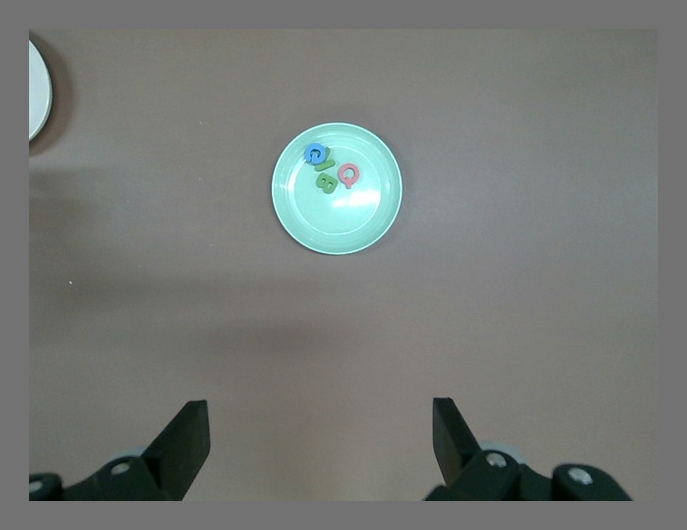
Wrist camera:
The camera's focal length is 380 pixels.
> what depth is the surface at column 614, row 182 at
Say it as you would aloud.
sixty centimetres
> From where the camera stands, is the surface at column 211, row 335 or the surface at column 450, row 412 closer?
the surface at column 450, row 412
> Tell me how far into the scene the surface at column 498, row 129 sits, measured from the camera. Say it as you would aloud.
fifty-nine centimetres
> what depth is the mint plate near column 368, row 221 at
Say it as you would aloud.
sixty centimetres
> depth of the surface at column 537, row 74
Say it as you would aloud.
fifty-eight centimetres
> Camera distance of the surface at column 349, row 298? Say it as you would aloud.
sixty-two centimetres
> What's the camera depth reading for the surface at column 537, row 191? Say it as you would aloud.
sixty centimetres
